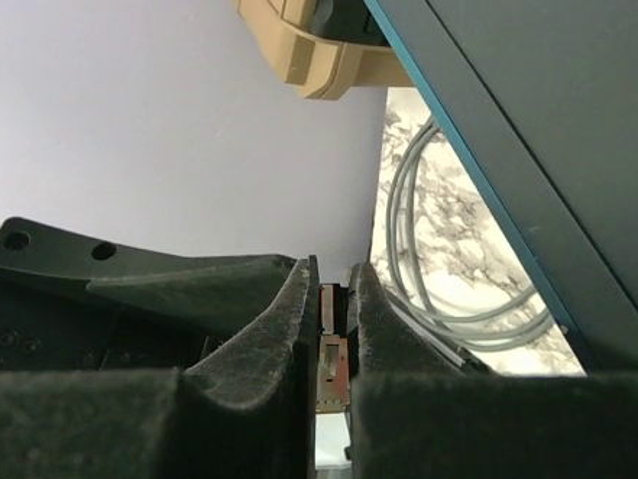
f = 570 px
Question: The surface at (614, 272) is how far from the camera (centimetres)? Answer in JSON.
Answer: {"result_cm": 10.2}

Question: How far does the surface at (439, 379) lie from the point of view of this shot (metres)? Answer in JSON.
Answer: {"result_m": 0.035}

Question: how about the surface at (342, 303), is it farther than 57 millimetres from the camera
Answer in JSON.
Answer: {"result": true}

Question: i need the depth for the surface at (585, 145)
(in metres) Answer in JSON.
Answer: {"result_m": 0.104}

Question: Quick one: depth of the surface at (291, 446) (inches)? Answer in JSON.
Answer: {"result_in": 3.2}

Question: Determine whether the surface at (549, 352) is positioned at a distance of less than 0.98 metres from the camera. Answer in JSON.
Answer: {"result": true}

